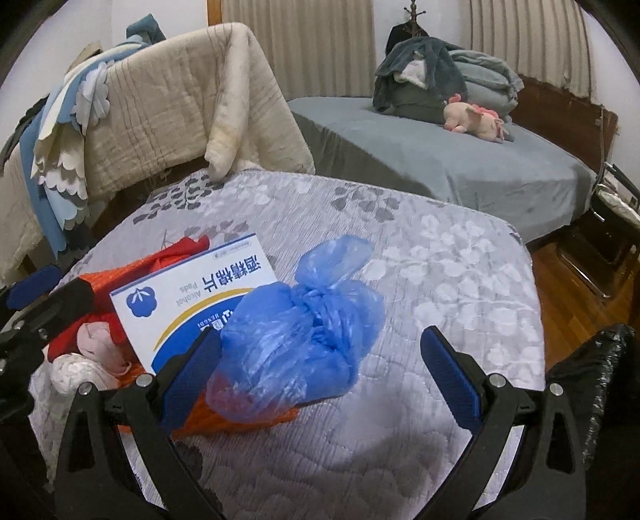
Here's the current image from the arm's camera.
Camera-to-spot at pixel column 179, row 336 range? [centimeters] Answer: 11.2 centimeters.
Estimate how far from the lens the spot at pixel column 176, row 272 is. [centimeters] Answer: 12.0 centimeters.
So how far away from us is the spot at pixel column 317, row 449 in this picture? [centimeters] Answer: 10.7 centimeters.
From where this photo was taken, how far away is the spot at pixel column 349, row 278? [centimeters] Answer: 14.1 centimeters.
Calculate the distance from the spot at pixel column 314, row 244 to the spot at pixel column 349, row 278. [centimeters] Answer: 9.9 centimeters.
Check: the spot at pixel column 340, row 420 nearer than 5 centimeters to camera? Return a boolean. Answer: False
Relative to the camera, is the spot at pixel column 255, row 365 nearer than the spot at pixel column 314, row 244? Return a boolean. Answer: True
